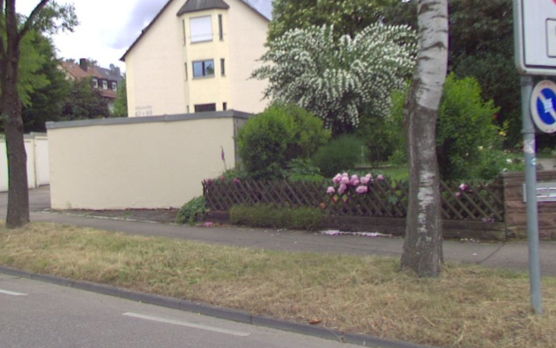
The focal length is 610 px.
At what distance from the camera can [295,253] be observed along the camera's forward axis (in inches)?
327

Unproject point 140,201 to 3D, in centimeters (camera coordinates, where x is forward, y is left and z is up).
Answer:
(1604, 371, -74)

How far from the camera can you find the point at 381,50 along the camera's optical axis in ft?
56.0

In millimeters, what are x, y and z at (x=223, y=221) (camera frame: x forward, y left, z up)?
(12715, 1170, -975)

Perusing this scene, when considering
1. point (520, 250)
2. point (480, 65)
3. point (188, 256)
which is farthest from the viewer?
point (480, 65)

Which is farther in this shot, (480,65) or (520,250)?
(480,65)

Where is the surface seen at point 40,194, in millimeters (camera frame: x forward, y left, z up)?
(23848, 9722, -836)

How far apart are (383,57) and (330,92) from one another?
2.24m

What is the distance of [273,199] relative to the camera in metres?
12.6

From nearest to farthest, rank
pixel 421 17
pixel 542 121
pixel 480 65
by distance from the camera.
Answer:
1. pixel 542 121
2. pixel 421 17
3. pixel 480 65

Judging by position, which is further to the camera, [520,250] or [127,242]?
[127,242]

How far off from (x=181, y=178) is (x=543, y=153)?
11.4 meters

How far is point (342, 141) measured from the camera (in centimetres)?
1621

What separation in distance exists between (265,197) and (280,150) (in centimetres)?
117

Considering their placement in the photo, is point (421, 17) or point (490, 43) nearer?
point (421, 17)

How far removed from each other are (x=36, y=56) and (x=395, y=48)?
377 inches

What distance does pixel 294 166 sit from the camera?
15053 millimetres

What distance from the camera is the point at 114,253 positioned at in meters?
8.77

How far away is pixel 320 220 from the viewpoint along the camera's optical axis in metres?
11.3

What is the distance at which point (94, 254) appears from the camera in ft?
28.5

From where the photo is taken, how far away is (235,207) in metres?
12.5

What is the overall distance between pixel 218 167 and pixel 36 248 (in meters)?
6.45

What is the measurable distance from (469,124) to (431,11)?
4.64 meters
